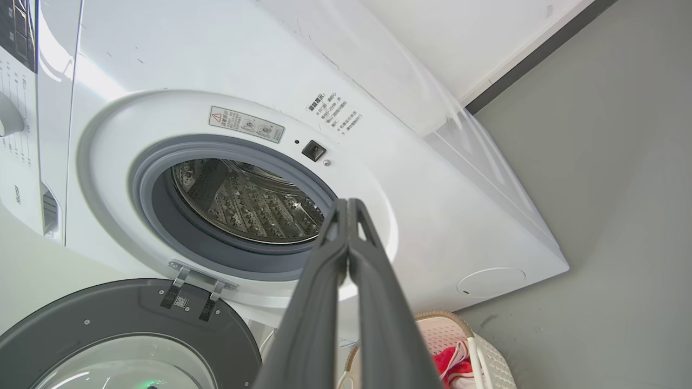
Prompt: Work out whether the surface at x=623, y=151 or the surface at x=237, y=100 is the more distant one.
[A] the surface at x=237, y=100
[B] the surface at x=623, y=151
Response: [B] the surface at x=623, y=151

Prompt: Which one is more in the foreground, the surface at x=79, y=228 or the surface at x=69, y=193?
[A] the surface at x=69, y=193
[B] the surface at x=79, y=228
Response: [A] the surface at x=69, y=193

Prompt: dist the surface at x=474, y=344 to the surface at x=69, y=193?
[A] 43 centimeters
[B] 28 centimeters
[C] 64 centimeters
Response: [C] 64 centimeters

